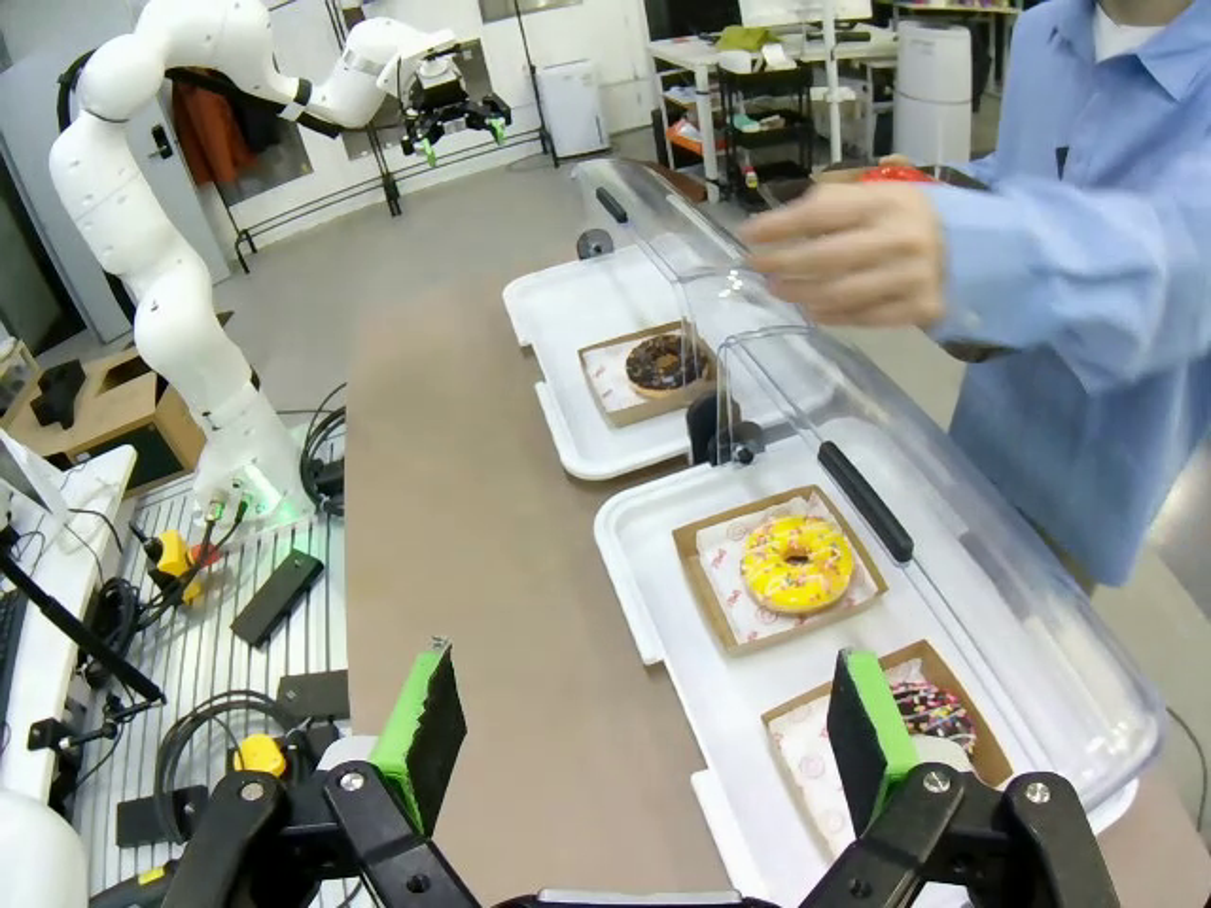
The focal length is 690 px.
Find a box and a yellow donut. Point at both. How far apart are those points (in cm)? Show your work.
Box: pixel (780, 628), depth ≈ 53.5 cm
Yellow donut: pixel (797, 568), depth ≈ 54.2 cm
Gap in the image plane ≈ 5.0 cm
Depth gap = 54.2 − 53.5 = 0.7 cm
Total distance = √(gap in the image plane² + depth gap²) = √(5.0² + 0.7²) = 5.0 cm
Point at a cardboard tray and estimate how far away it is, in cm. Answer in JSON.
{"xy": [636, 411], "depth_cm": 72.5}
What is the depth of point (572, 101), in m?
3.694
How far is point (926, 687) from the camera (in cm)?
43.9
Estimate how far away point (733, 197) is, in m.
3.083
